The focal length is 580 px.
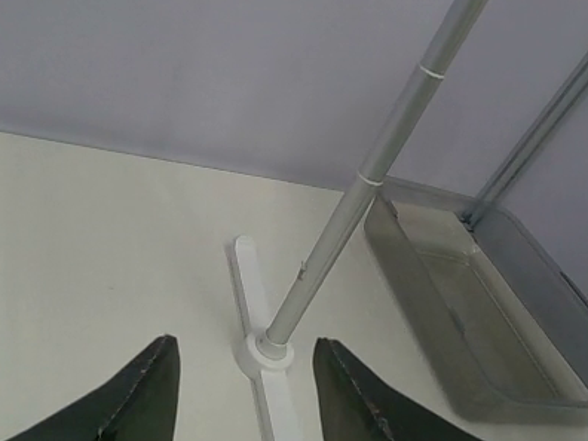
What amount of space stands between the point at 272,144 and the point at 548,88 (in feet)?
1.65

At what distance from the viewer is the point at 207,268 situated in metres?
0.71

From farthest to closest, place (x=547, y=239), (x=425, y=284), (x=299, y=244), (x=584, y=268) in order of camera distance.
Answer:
(x=547, y=239)
(x=584, y=268)
(x=299, y=244)
(x=425, y=284)

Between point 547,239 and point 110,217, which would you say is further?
point 547,239

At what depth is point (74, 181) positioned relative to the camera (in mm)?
736

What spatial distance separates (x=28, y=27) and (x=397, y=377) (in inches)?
24.53

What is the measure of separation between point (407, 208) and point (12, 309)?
2.179 feet

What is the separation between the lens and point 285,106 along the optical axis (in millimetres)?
908

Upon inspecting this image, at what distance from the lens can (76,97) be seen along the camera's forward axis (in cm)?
79.1

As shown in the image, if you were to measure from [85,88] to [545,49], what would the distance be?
0.73 metres

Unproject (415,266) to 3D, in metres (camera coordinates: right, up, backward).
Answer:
(0.164, -0.064, -0.800)

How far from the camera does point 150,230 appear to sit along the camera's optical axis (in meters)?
0.72

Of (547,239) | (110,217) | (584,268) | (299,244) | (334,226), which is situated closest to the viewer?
(334,226)

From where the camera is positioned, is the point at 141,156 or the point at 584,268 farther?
the point at 584,268

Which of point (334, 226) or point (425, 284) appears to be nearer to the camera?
point (334, 226)

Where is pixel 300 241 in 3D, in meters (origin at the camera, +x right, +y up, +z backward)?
(0.009, -0.032, -0.847)

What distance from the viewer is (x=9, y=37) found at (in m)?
0.71

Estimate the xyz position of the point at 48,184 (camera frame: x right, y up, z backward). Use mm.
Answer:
(-306, 44, -707)

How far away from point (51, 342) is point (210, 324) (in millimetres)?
175

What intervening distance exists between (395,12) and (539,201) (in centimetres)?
46.6

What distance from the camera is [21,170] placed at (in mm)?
710

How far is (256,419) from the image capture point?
1.839ft

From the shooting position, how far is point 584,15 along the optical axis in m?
0.98
